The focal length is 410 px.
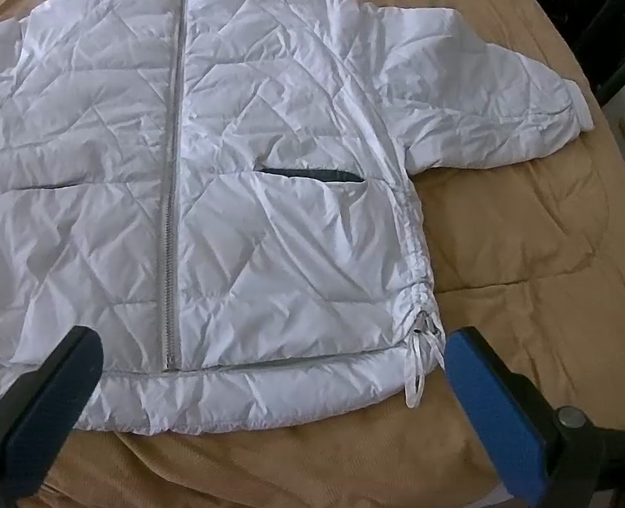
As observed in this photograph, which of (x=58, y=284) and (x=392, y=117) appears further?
(x=392, y=117)

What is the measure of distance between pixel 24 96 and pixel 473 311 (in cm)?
63.6

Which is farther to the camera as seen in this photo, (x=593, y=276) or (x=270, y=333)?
(x=593, y=276)

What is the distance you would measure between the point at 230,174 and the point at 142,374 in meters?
0.227

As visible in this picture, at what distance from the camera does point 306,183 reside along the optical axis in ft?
1.373

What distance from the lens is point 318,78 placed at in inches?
19.51

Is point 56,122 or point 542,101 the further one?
point 542,101

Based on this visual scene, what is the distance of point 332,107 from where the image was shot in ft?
1.584

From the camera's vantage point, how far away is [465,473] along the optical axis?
36.4cm

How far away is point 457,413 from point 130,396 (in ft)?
1.058

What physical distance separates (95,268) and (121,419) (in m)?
0.147

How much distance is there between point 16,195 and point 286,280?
315mm

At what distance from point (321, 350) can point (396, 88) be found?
35.2cm

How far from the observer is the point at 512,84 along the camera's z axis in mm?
544

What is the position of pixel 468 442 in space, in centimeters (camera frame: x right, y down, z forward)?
(17.0, 20.2, 37.4)

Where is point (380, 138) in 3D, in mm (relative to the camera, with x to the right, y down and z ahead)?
(83, -135, 462)

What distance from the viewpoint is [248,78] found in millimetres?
485

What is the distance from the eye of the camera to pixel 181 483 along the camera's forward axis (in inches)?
12.57

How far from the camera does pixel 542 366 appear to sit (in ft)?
1.440

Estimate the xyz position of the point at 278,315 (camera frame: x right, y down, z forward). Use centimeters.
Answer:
(-3.0, 5.6, 36.7)

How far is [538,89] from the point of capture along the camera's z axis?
563 millimetres
